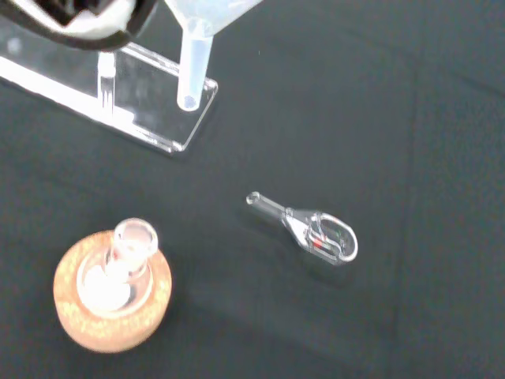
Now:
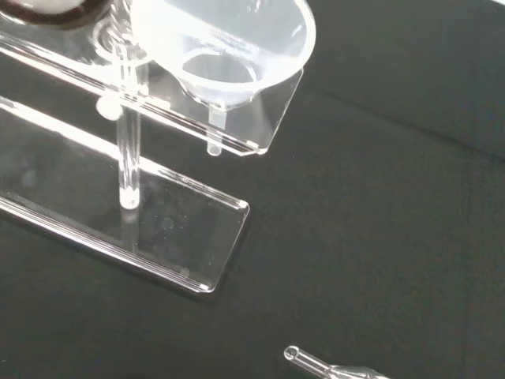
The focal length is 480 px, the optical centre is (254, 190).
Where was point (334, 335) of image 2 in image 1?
[291, 190]
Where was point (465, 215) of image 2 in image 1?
[411, 108]
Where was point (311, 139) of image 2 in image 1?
[275, 37]
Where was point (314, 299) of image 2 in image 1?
[274, 162]
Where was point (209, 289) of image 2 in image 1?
[180, 148]
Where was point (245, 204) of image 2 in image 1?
[214, 84]
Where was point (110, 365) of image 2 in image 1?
[91, 197]
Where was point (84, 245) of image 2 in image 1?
[65, 106]
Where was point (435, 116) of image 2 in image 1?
[389, 28]
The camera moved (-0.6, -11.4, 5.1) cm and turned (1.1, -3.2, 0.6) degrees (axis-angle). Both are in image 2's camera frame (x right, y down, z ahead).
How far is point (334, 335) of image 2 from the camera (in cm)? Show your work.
In image 1: (291, 190)
Lens distortion: small
With the camera's turn undone = (291, 190) rotated by (-1.1, 3.2, -0.6) degrees = (318, 199)
Shift in y = 199 - 335 = -136 px
Pixels from centre = 199 - 190 = 9 px
Depth = (focal length · move down - pixels from centre · move ahead) / shift = (480 · (-11.4) - 9 · 5.1) / (-136) = (-5472 - 45.9) / (-136) = -5517.9 / (-136) = 40.6 cm
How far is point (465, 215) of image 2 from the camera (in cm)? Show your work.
In image 1: (411, 108)
Lens distortion: small
With the camera's turn undone = (411, 108) rotated by (-1.1, 3.2, -0.6) degrees = (440, 114)
Shift in y = 114 - 215 = -101 px
Pixels from centre = 114 - 190 = -76 px
Depth = (focal length · move down - pixels from centre · move ahead) / shift = (480 · (-11.4) - (-76) · 5.1) / (-101) = (-5472 - (-387.6)) / (-101) = -5084.4 / (-101) = 50.3 cm
